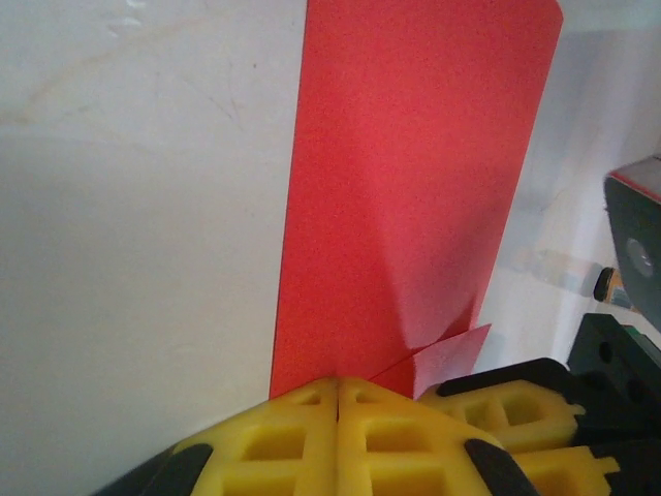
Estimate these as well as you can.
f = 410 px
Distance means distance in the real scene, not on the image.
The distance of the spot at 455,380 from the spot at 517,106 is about 8.8 cm.
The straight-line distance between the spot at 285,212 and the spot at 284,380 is 3.4 cm.
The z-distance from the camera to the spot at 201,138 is 5.1 cm.
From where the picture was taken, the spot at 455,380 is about 13.1 cm away.
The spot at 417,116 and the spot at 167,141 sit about 5.3 cm from each other.
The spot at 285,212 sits 6.5 cm from the camera.
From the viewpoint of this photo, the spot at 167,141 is 4.8 cm away.
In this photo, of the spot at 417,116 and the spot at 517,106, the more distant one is the spot at 517,106.
